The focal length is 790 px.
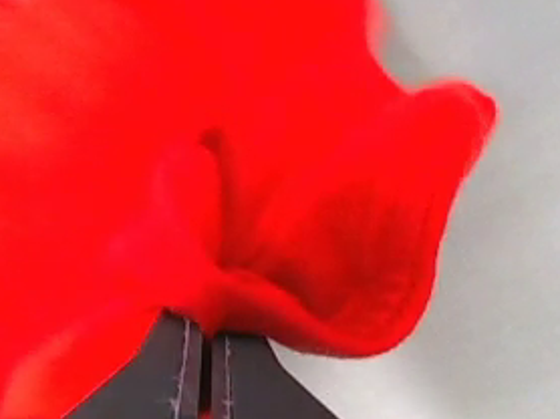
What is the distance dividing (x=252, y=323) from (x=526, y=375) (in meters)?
0.211

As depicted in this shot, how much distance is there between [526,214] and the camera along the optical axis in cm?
31.1

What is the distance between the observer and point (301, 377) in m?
0.333

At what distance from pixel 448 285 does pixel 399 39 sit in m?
0.102

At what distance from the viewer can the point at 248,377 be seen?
0.333 feet

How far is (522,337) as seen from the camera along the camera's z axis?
0.309 m

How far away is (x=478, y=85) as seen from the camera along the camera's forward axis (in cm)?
31.8

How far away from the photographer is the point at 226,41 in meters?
0.306

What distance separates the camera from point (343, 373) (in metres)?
0.328

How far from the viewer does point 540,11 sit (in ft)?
1.025

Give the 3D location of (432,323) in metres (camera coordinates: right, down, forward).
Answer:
(0.060, 0.046, 0.319)

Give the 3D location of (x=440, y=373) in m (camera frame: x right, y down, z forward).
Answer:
(0.063, 0.065, 0.317)

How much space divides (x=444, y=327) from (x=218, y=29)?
147 millimetres

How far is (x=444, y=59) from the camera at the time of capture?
1.058 ft

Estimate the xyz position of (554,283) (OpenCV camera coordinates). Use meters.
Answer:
(0.104, 0.028, 0.307)
